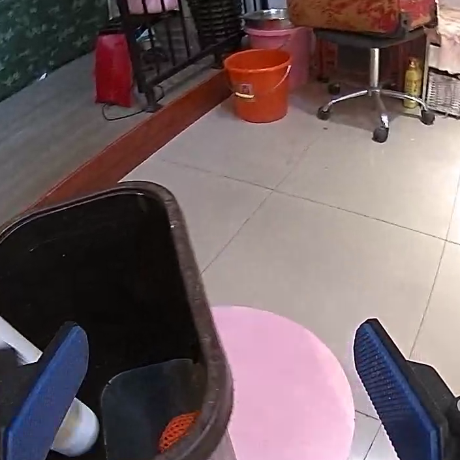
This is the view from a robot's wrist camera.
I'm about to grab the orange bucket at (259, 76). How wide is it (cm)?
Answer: about 24.1 cm
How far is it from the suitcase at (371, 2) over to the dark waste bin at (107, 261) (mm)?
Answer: about 1226 mm
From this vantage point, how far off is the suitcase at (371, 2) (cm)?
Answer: about 114.1 cm
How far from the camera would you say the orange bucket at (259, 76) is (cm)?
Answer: about 152.5 cm
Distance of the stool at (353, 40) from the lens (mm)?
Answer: about 1277 mm
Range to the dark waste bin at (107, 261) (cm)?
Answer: about 43.9 cm
